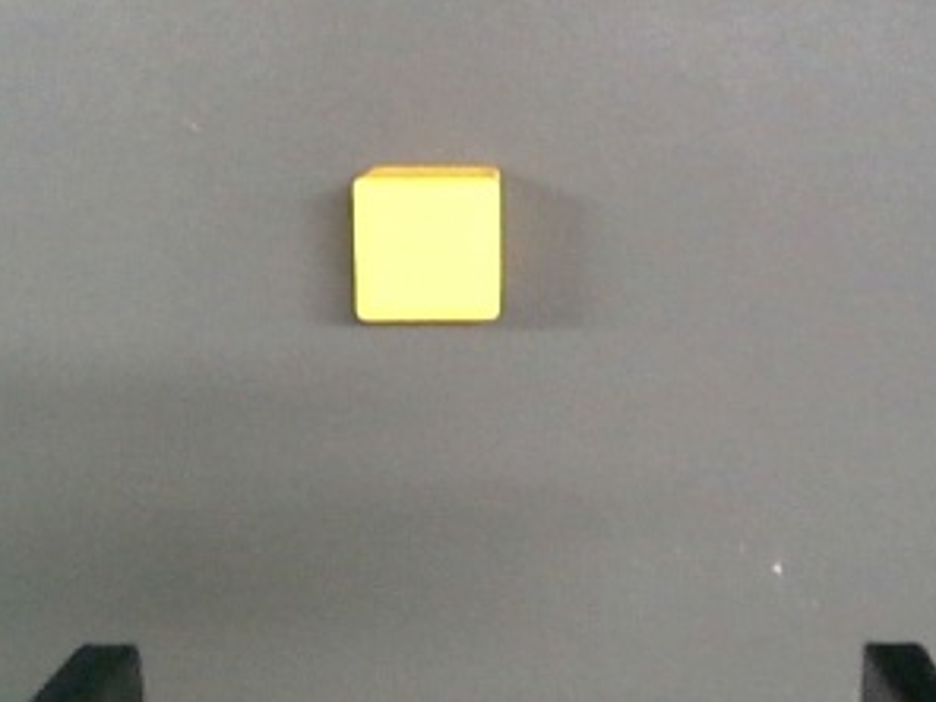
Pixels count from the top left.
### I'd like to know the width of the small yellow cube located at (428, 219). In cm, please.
5.0cm

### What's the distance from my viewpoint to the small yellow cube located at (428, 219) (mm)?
421mm

